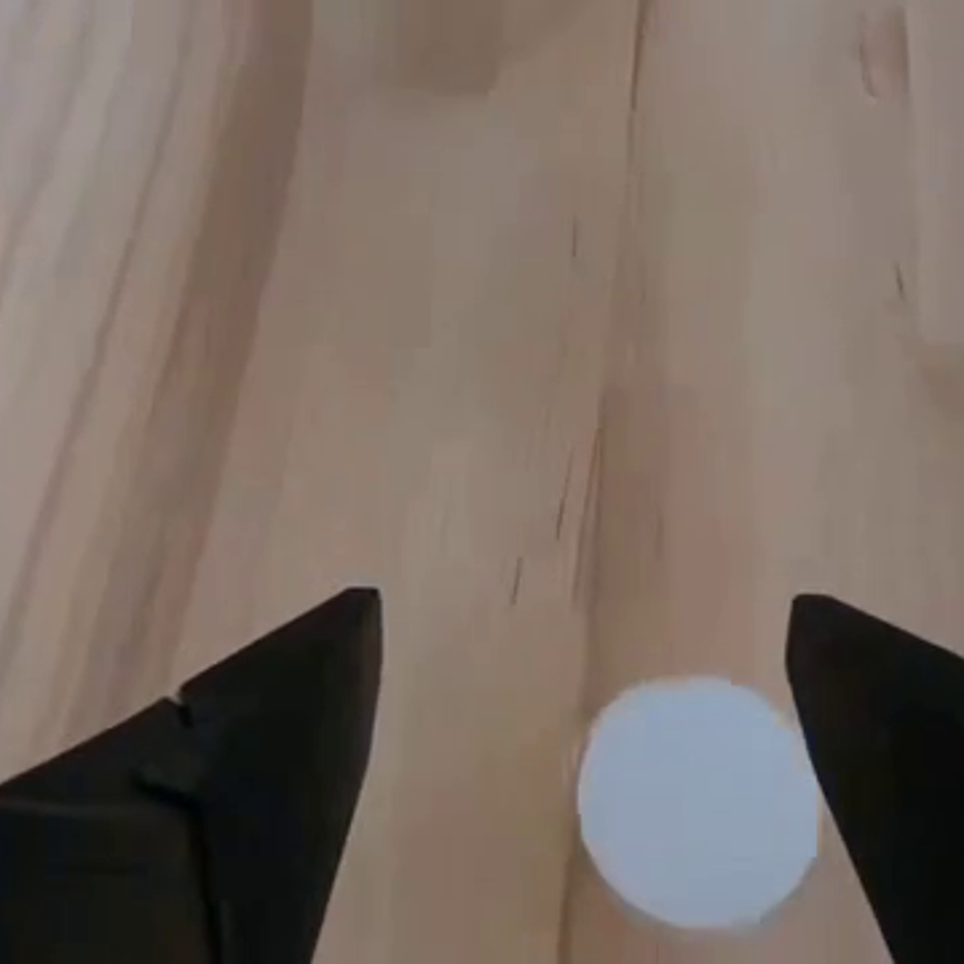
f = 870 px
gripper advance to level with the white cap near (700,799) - 1.4 in.
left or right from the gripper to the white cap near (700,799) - Right.
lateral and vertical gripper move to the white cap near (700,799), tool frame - Right 0.9 in; down 2.1 in.
